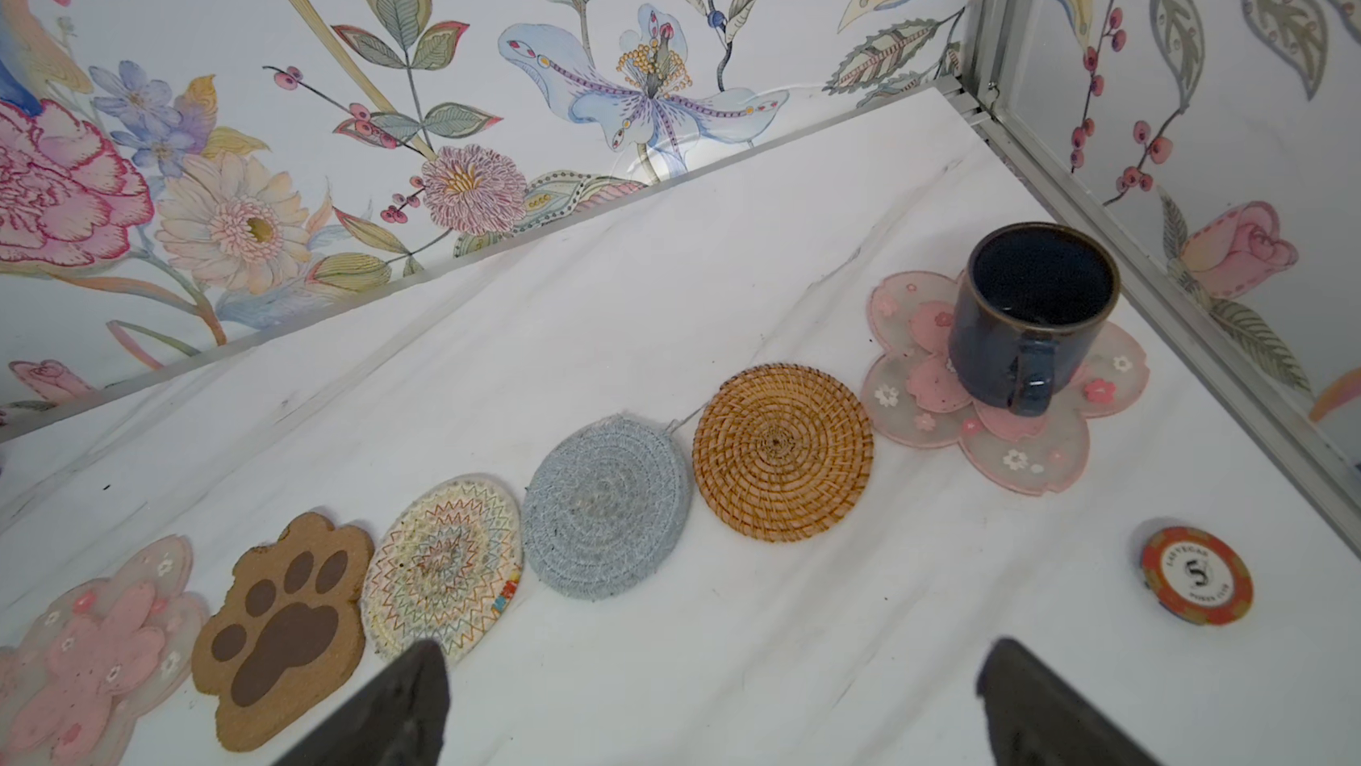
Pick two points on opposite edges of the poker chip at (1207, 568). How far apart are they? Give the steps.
Actual size: about 4.2 cm
Edges: (1159, 603), (1234, 549)
Apparent size = sqrt((1234 - 1159)^2 + (603 - 549)^2) = 92 px
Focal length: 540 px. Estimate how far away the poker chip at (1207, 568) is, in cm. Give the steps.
Distance = focal length * actual size / apparent size = 540 * 4.2 / 92 = 24.7 cm
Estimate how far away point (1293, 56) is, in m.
0.27
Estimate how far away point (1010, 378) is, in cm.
26.8
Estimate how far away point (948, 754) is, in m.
0.24
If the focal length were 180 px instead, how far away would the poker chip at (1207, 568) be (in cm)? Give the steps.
Distance = focal length * actual size / apparent size = 180 * 4.2 / 92 = 8.2 cm
